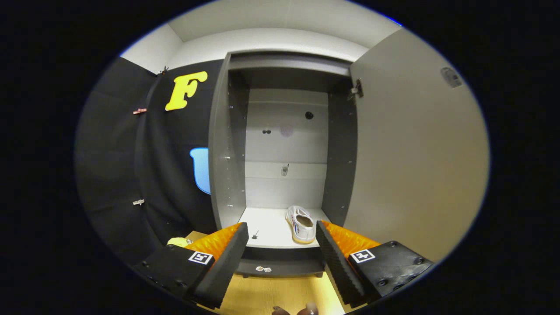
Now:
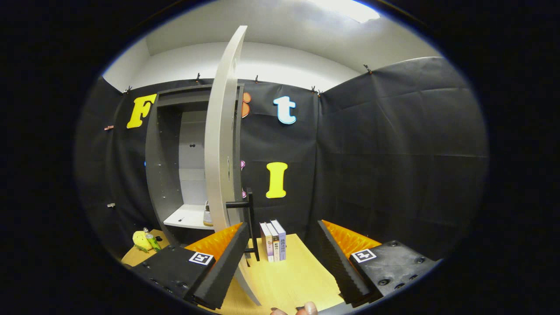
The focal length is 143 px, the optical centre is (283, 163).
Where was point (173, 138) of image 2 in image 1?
[240, 120]
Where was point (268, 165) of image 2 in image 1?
hidden
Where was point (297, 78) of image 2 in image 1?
hidden
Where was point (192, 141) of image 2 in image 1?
[266, 125]
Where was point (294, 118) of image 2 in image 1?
hidden
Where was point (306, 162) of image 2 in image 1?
hidden
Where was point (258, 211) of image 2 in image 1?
hidden
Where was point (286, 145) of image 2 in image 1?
hidden
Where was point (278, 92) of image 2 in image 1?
hidden
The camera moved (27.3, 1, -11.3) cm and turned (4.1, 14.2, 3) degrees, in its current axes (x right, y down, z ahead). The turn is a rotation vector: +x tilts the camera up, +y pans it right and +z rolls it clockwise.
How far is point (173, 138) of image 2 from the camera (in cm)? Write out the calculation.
Match in image 1: (240, 120)
Lens distortion: too large to triangulate
Depth by eye ≈ 54.3 cm
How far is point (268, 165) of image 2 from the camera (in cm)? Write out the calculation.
Match in image 1: hidden, so can't triangulate
Depth by eye ≈ 100.1 cm
